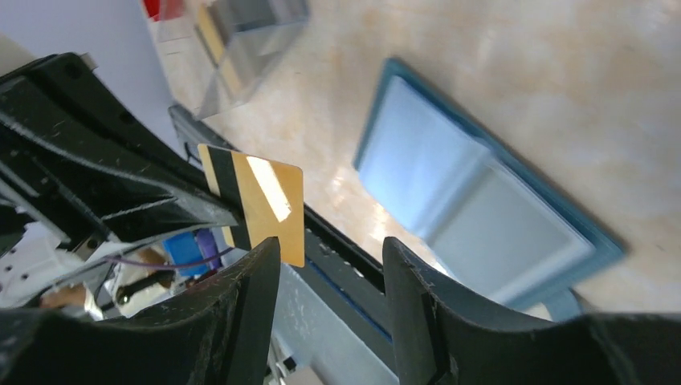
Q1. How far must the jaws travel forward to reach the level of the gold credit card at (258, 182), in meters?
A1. 0.040m

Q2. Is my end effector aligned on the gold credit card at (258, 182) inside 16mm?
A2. no

